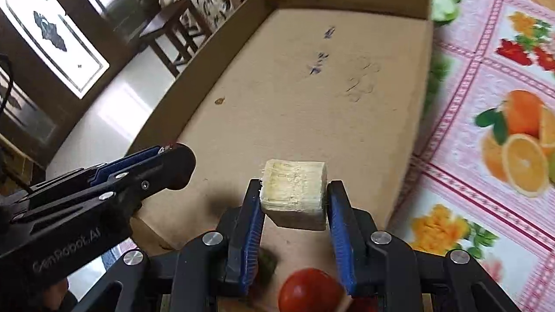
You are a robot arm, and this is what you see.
the pale chunk at (x=293, y=199) aperture needed: 27mm
distance the tabletop at (x=505, y=64) to the tomato at (x=309, y=295): 238mm
the tomato at (x=309, y=295) distance to camera: 113mm
